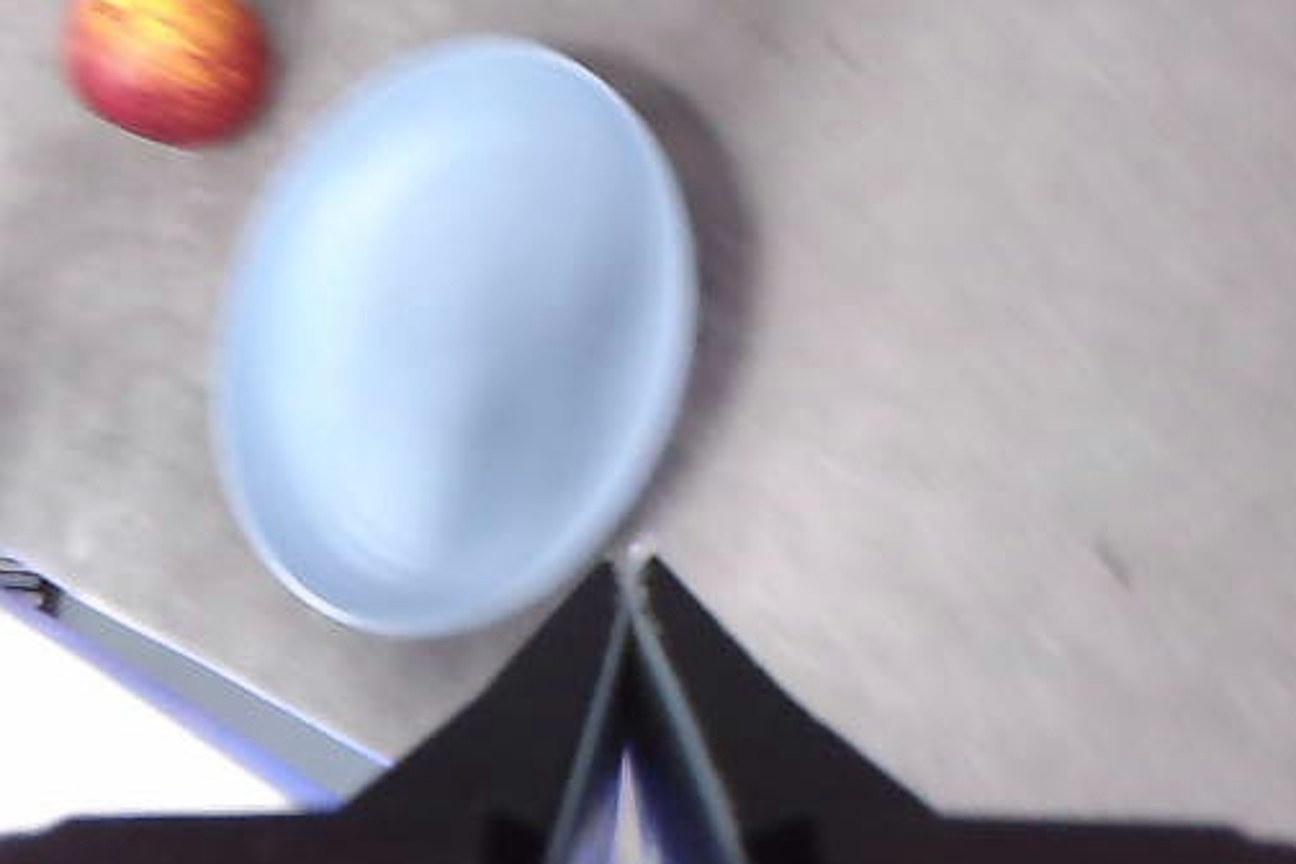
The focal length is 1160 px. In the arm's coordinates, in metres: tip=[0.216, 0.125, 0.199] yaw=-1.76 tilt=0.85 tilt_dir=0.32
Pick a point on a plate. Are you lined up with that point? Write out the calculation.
Plate: at (459, 333)
Spot straight below the gripper: (1001, 694)
Error right in the image ≈ -0.175 m
Error up in the image ≈ 0.128 m
Image right, in the arm's axes = (cos(yaw), sin(yaw)) = (cos(-1.76), sin(-1.76)) = (-0.188, -0.982)
Image up, in the arm's axes = (-sin(yaw), cos(yaw)) = (0.982, -0.188)
Move = error right * image right + error up * image up = -0.175 * (-0.188, -0.982) + 0.128 * (0.982, -0.188) = (0.159, 0.148) m
Target = tip + move = (0.216, 0.125) + (0.159, 0.148) = (0.375, 0.273) m
Distance to move = sqrt(0.159^2 + 0.148^2) = 0.217 m
Lined up (within 0.02 m)? 0.217 >= 0.02, so no
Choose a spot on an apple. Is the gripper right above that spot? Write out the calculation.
Apple: at (165, 50)
Spot straight below the gripper: (1001, 694)
Error right in the image ≈ -0.278 m
Error up in the image ≈ 0.243 m
Image right, in the arm's axes = (cos(yaw), sin(yaw)) = (cos(-1.76), sin(-1.76)) = (-0.188, -0.982)
Image up, in the arm's axes = (-sin(yaw), cos(yaw)) = (0.982, -0.188)
Move = error right * image right + error up * image up = -0.278 * (-0.188, -0.982) + 0.243 * (0.982, -0.188) = (0.291, 0.227) m
Target = tip + move = (0.216, 0.125) + (0.291, 0.227) = (0.507, 0.352) m
Distance to move = sqrt(0.291^2 + 0.227^2) = 0.369 m
Lined up (within 0.02 m)? 0.369 >= 0.02, so no
